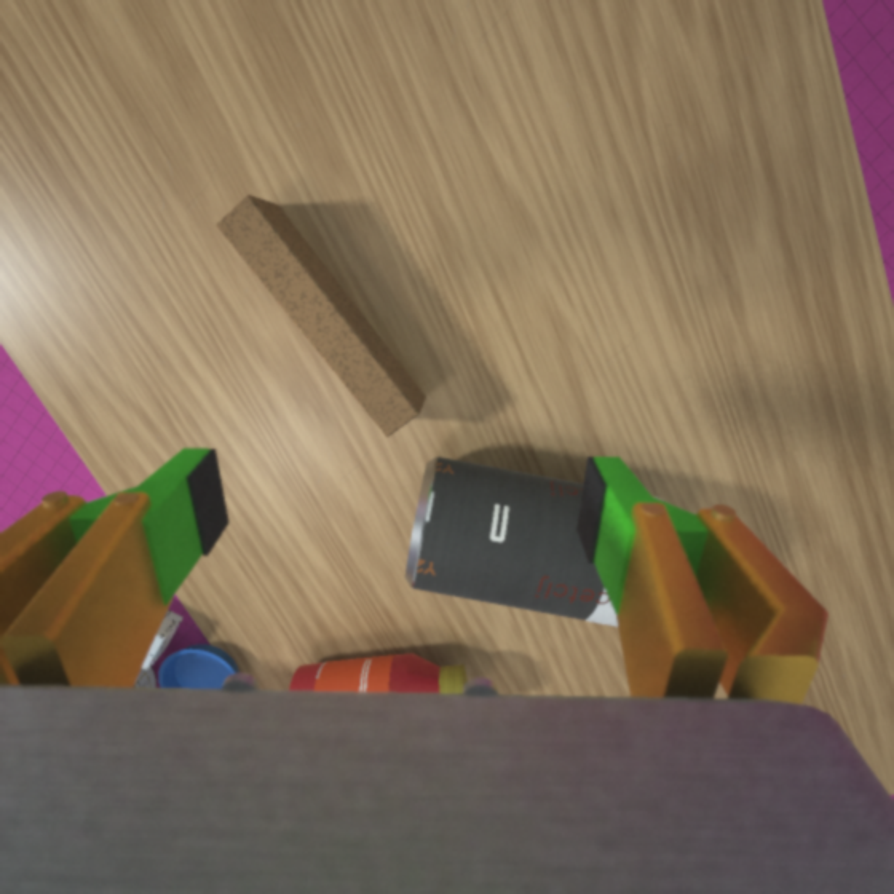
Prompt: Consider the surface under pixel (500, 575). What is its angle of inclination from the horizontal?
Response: ~6 degrees.

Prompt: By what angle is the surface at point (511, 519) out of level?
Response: ~40 degrees.

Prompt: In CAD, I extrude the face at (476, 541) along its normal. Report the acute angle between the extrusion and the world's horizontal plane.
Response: ~72 degrees.

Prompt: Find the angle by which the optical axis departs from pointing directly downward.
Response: ~18 degrees.

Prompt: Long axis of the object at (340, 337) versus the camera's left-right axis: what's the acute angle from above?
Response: ~53 degrees.

